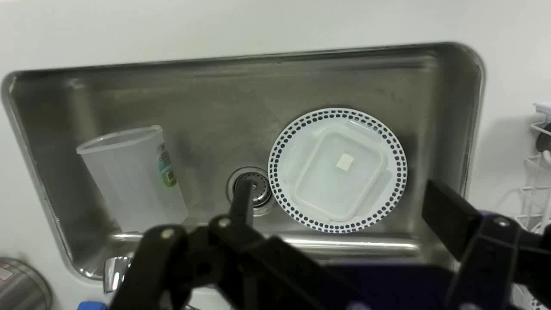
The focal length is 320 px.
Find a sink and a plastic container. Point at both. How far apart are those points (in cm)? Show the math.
Sink: at (193, 103), depth ≈ 62.3 cm
Plastic container: at (136, 185), depth ≈ 62.9 cm
Gap in the image plane ≈ 20.0 cm
Depth gap = 62.9 − 62.3 = 0.6 cm
Total distance = √(gap in the image plane² + depth gap²) = √(20.0² + 0.6²) = 20.0 cm
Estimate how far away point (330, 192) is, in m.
0.64
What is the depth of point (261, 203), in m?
0.69
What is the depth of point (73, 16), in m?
0.45
